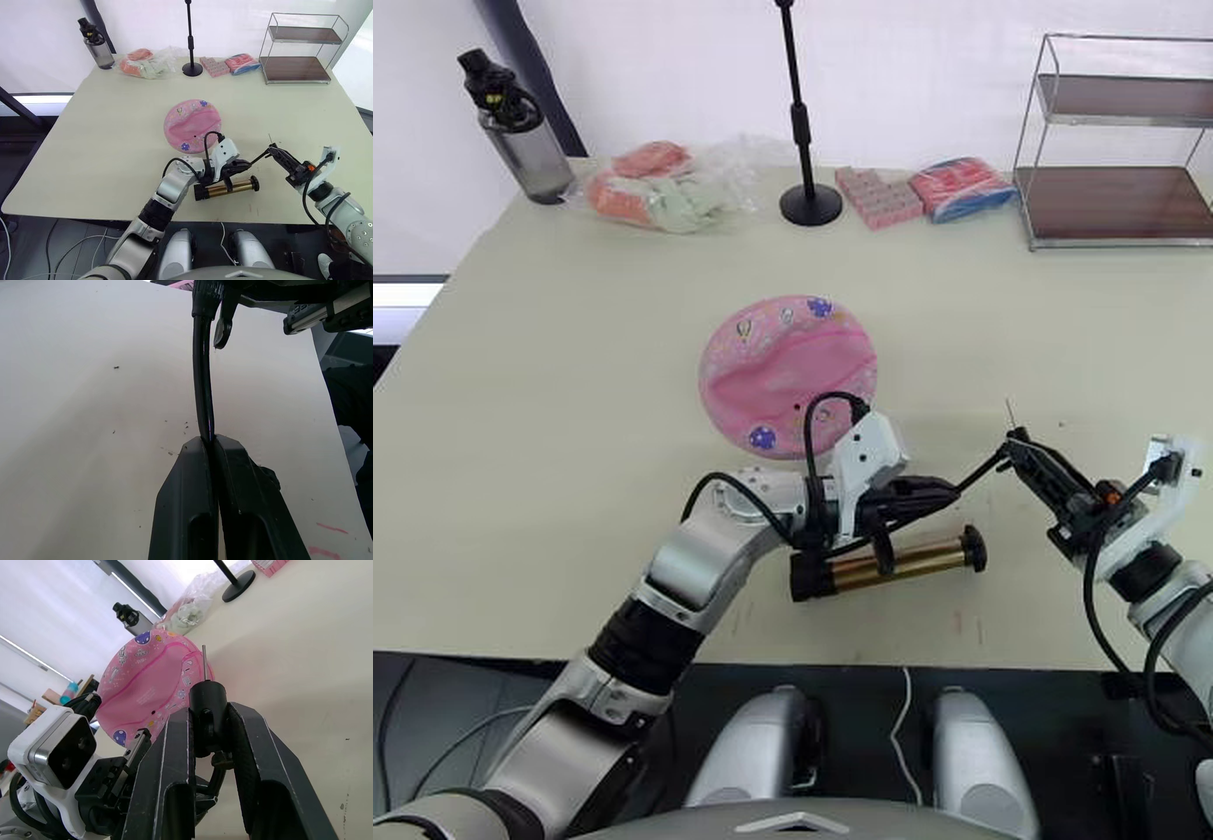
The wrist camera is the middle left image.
Tell me the distance from the viewpoint to the point at column 94, row 403. (Unit: inches) Use a full sentence. From where the picture was taken, the point at column 94, row 403 is about 8.7 inches away.
Where along the depth axis is the hose at column 201, row 374, counting from the camera? (Unit: inches) Use a full sentence. The hose at column 201, row 374 has a depth from the camera of 3.7 inches.
How far is the point at column 89, row 436 from where the picture was taken? (Unit: inches) Use a full sentence. The distance from the camera to the point at column 89, row 436 is 7.5 inches.
Let me know the depth of the point at column 156, row 418. (Unit: inches) Use a full sentence. The depth of the point at column 156, row 418 is 8.7 inches.
Find the distance between the point at column 265, row 480 and the camera. (Unit: inches) Use a full sentence. As far as I can tell, the point at column 265, row 480 is 2.6 inches from the camera.
Tell me: the point at column 86, row 388 or the point at column 248, row 288, which is nearer the camera? Use a full sentence. Of the point at column 248, row 288 and the point at column 86, row 388, the one nearer the lens is the point at column 248, row 288.
Camera distance of the point at column 101, row 445? (Unit: inches) Use a full sentence. In this image, the depth of the point at column 101, row 445 is roughly 7.4 inches.
